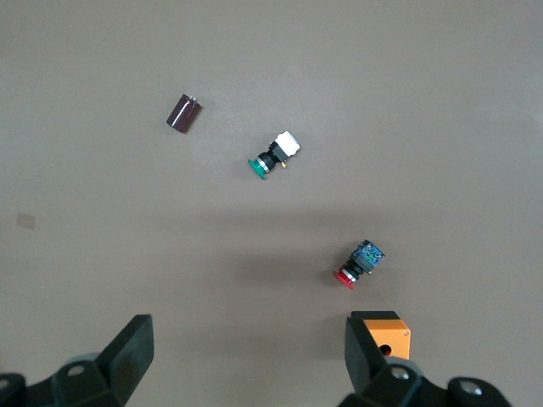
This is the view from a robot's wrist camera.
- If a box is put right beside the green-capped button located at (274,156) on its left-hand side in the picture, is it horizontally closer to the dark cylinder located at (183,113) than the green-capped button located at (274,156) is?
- yes
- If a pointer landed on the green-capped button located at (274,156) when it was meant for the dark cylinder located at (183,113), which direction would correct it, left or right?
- left
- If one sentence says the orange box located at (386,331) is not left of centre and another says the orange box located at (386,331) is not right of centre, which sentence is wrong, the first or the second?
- the second
